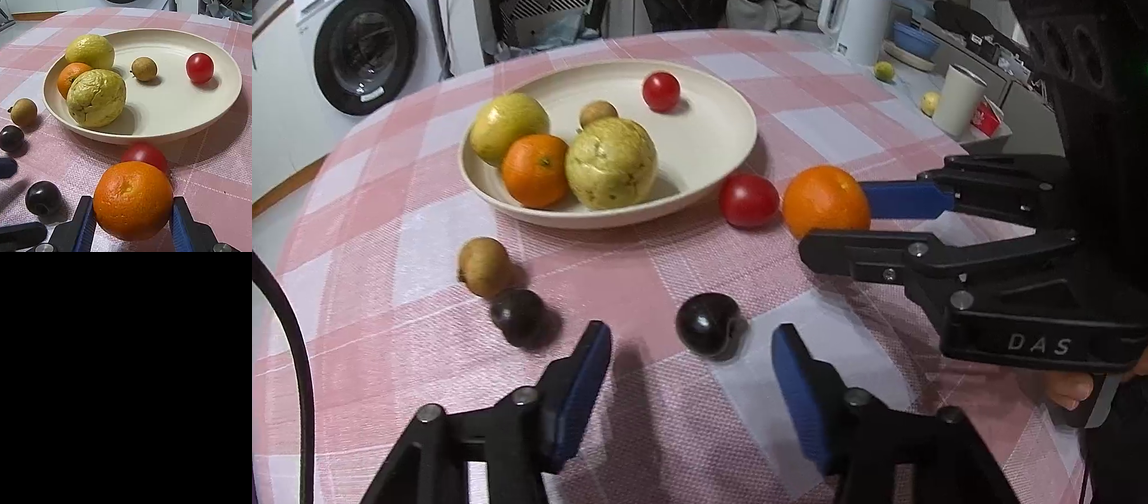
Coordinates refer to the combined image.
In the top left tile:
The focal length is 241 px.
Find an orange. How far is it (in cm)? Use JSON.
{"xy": [132, 200], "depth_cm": 10.7}
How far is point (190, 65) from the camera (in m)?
0.231
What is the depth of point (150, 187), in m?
0.111
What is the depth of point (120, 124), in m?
0.213
